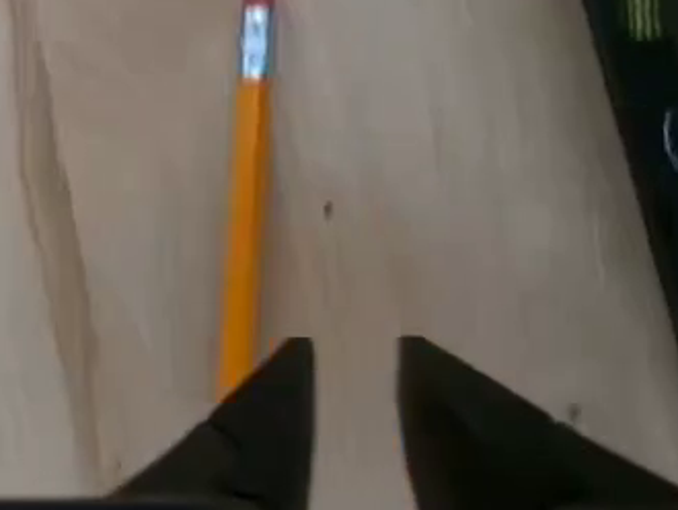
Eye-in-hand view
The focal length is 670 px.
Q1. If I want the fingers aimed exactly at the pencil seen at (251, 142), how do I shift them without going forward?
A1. 1.8 cm left and 2.7 cm up

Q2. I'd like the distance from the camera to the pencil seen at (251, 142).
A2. 14.2 cm

